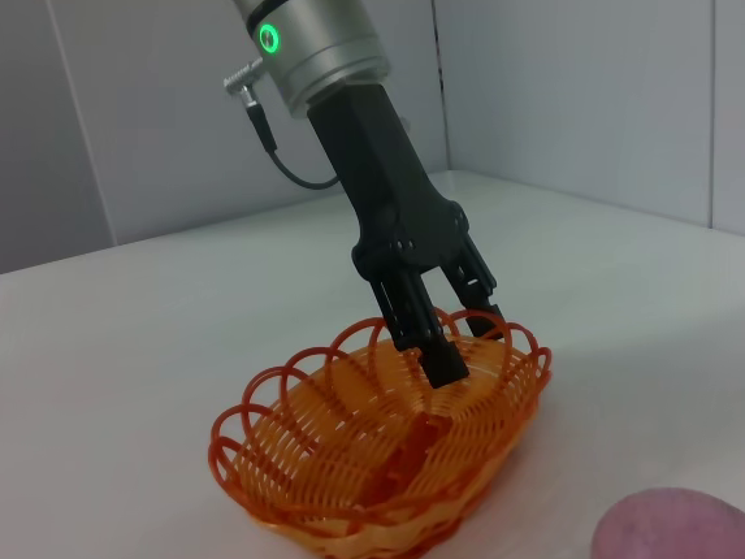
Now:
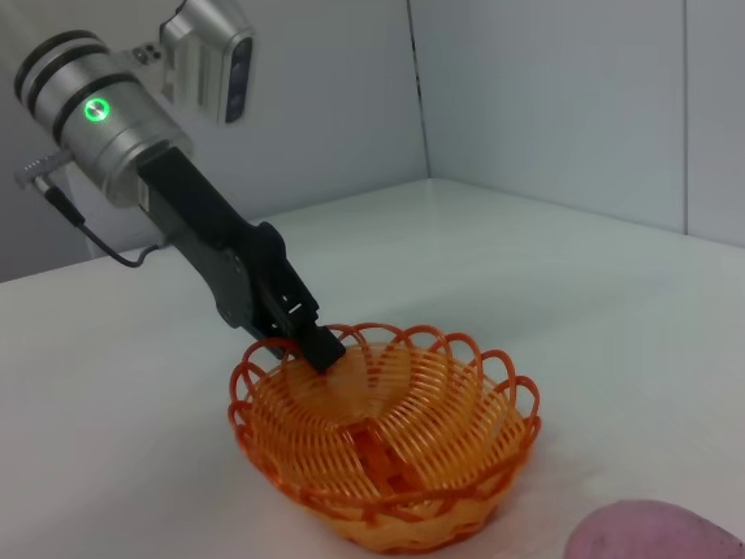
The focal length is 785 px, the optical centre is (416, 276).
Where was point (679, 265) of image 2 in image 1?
[703, 258]
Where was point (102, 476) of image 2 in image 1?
[130, 459]
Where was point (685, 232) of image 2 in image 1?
[710, 225]
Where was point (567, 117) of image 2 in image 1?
[591, 109]
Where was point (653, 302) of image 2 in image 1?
[677, 294]
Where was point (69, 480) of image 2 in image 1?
[99, 462]
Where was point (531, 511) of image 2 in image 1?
[556, 499]
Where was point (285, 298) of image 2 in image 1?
moved
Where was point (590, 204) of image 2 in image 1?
[613, 197]
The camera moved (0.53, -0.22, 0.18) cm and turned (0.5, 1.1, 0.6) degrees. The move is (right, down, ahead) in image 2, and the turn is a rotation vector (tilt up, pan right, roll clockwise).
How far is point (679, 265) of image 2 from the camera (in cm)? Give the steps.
Match in image 1: (703, 258)
Lens distortion: small
Corrected for the turn = (703, 258) rotated by (-0.5, -1.1, -0.6) degrees = (686, 262)
Parallax in x = 686 - 679 = 7 px, too small to triangulate
Estimated depth ~ 55.6 cm
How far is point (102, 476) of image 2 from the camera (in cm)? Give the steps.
Match in image 1: (130, 459)
Lens distortion: small
Corrected for the turn = (130, 459) rotated by (-0.5, -1.1, -0.6) degrees = (114, 471)
Parallax in x = 114 - 102 = 12 px
Pixels from centre = 114 - 416 = -302 px
Depth = (focal length * move right - pixels from centre * move ahead) / parallax = (785 * 0.53 - (-302) * 0.18) / 12 = (416.05 - (-54.36)) / 12 = 470.41 / 12 = 39.2 cm
